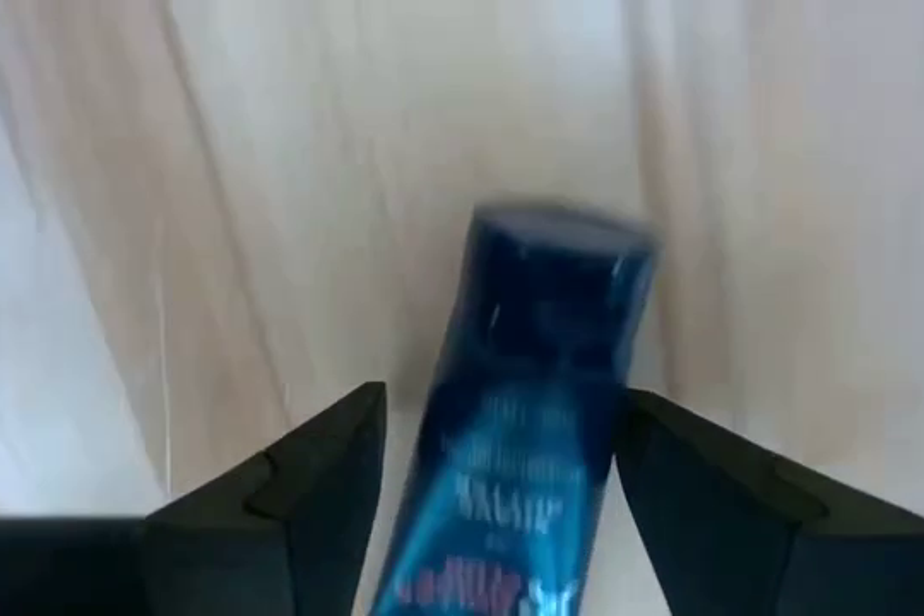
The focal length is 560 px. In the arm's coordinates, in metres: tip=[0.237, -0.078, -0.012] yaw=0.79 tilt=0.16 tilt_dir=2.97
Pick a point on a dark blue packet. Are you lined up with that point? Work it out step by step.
Dark blue packet: at (541, 420)
Going straight down, the gripper lands at: (500, 404)
Error right in the image ≈ 0.006 m
Error up in the image ≈ 0.007 m, after correcting for the viewing angle (in raw pixels, the point is below the landing spot)
Image right, in the arm's axes = (cos(yaw), sin(yaw)) = (cos(0.79), sin(0.79)) = (0.704, 0.710)
Image up, in the arm's axes = (-sin(yaw), cos(yaw)) = (-0.710, 0.704)
Move = error right · image right + error up · image up = 0.006 · (0.704, 0.710) + 0.007 · (-0.710, 0.704) = (-0.001, 0.009) m
New position = tip + move = (0.237, -0.078) + (-0.001, 0.009) = (0.236, -0.069) m
Distance to move = √((-0.001)² + 0.009²) = 0.009 m
Lined up (within 0.02 m)? 0.009 < 0.02, so yes
